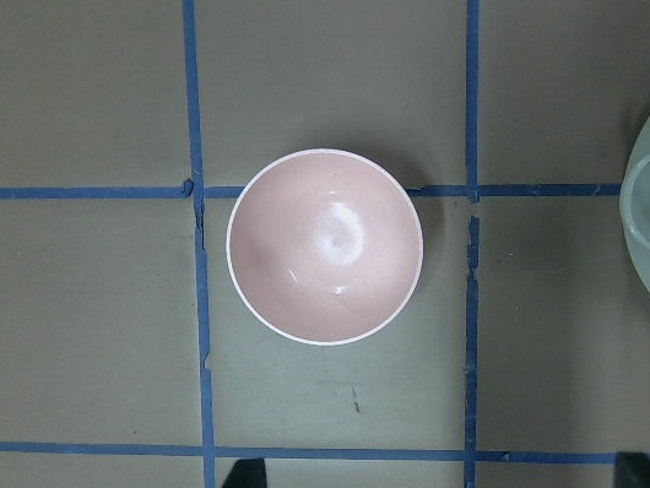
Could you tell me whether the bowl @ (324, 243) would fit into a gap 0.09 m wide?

No

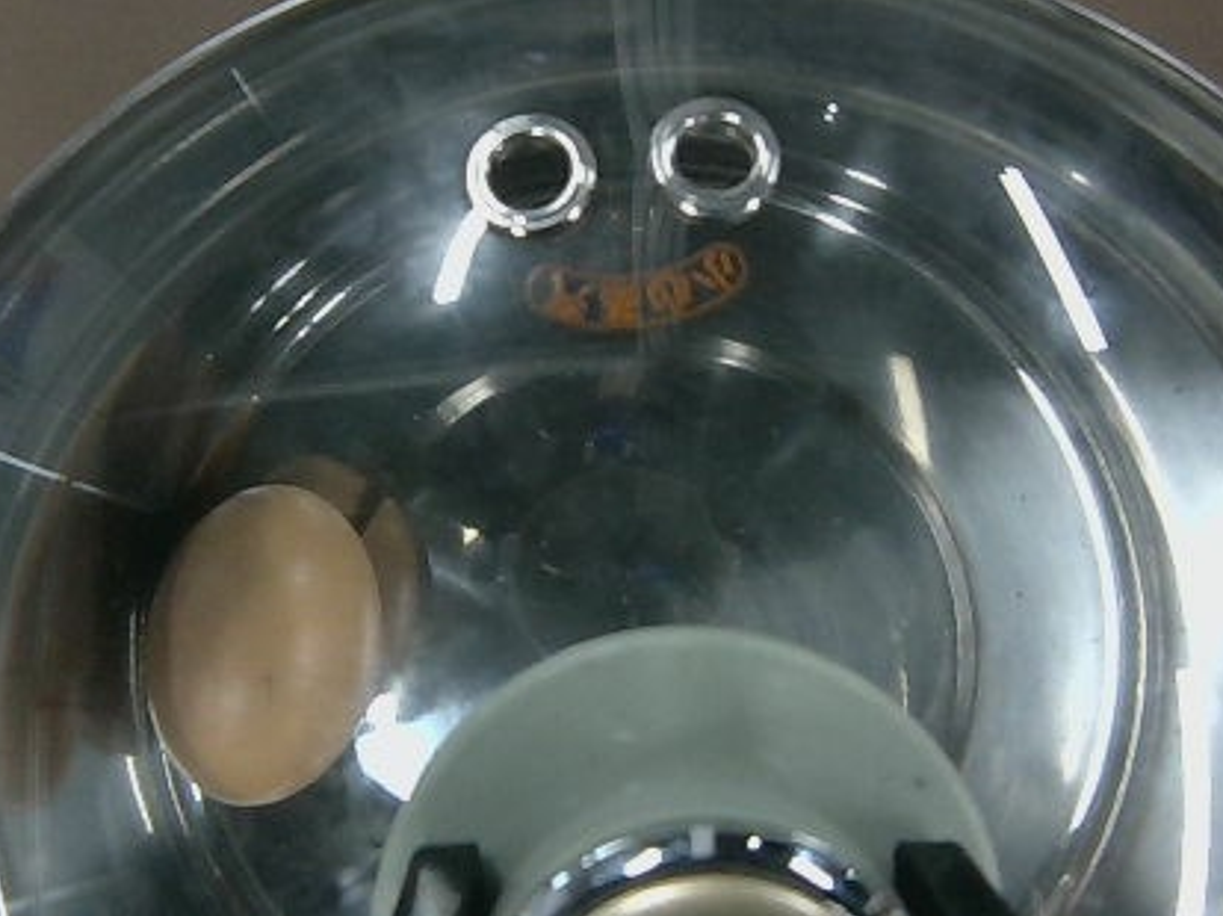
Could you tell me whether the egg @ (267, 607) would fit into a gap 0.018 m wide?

No

